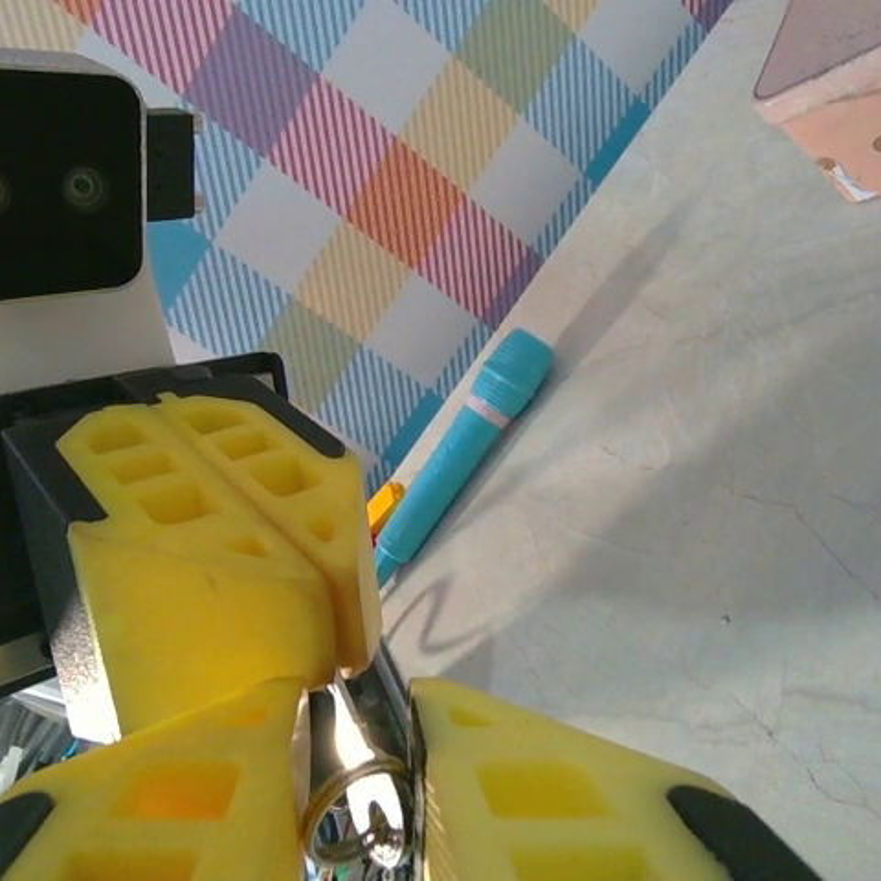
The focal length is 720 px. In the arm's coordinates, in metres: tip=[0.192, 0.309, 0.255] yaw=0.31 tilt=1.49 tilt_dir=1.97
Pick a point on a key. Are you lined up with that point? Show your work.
Key: pixel (360, 738)
Where the gripper would land if lowered vertically: (355, 714)
Gap right in the image ≈ -0.003 m
Gap up in the image ≈ 0.000 m
Image right, in the arm's axes = (cos(yaw), sin(yaw)) = (cos(0.31), sin(0.31)) = (0.952, 0.305)
Image up, in the arm's axes = (-sin(yaw), cos(yaw)) = (-0.305, 0.952)
Move = gap right × image right + gap up × image up = -0.003 × (0.952, 0.305) + 0.000 × (-0.305, 0.952) = (-0.003, -0.001) m
Target = tip + move = (0.192, 0.309) + (-0.003, -0.001) = (0.189, 0.308) m
Distance to move = √((-0.003)² + (-0.001)²) = 0.003 m
Lined up (within 0.02 m)? 0.003 < 0.02, so yes
